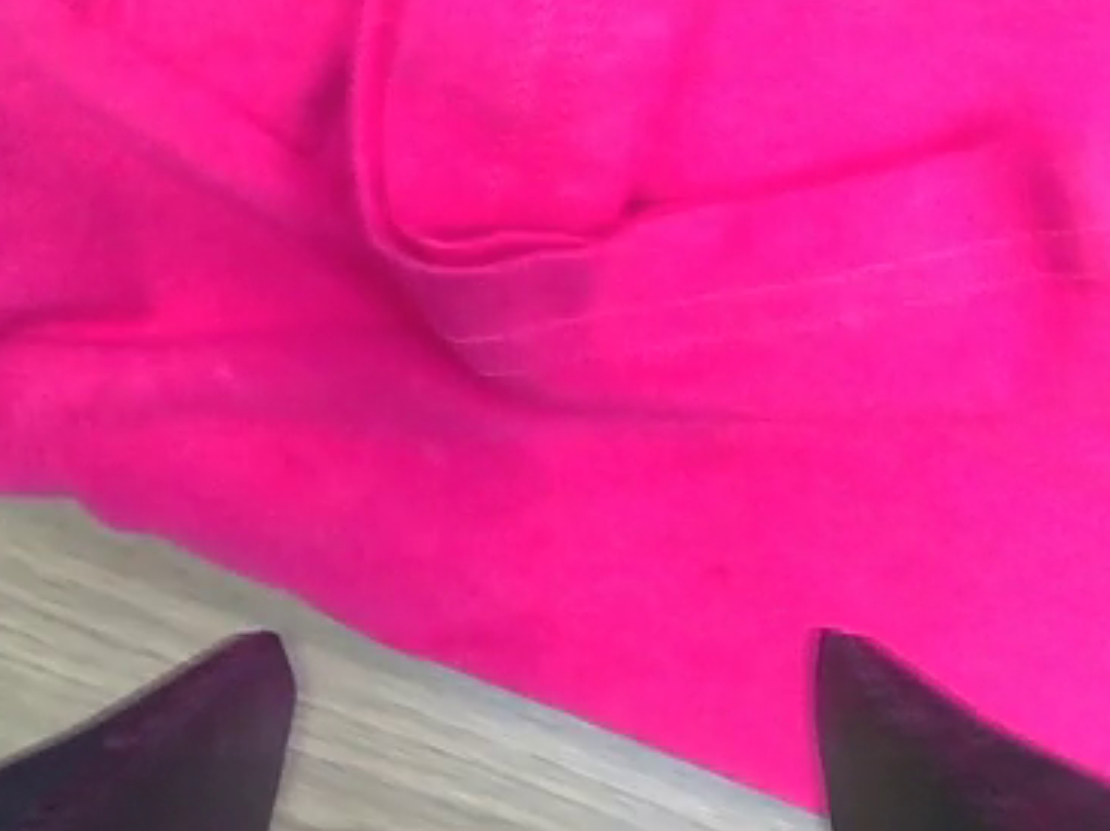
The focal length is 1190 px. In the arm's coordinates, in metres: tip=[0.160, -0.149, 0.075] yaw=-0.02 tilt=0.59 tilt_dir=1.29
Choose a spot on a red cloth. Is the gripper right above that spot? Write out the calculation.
Red cloth: pixel (626, 241)
Spot straight below the gripper: (502, 517)
Gap right in the picture: about 0.019 m
Gap up in the picture: about 0.047 m
Picture right, in the arm's axes = (cos(yaw), sin(yaw)) = (cos(-0.02), sin(-0.02)) = (1.000, -0.020)
Picture up, in the arm's axes = (-sin(yaw), cos(yaw)) = (0.020, 1.000)
Move = gap right * picture right + gap up * picture up = 0.019 * (1.000, -0.020) + 0.047 * (0.020, 1.000) = (0.020, 0.047) m
New position = tip + move = (0.160, -0.149) + (0.020, 0.047) = (0.180, -0.102) m
Length of the move = sqrt(0.020^2 + 0.047^2) = 0.051 m
Lined up (within 0.02 m)? 0.051 >= 0.02, so no
